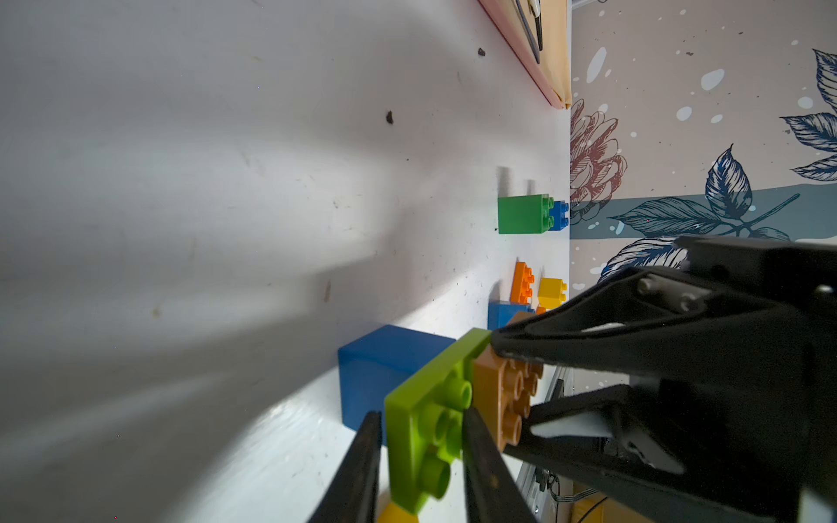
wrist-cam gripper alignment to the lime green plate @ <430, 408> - right 0.2 in and up 0.5 in
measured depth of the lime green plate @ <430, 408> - 3.4 in
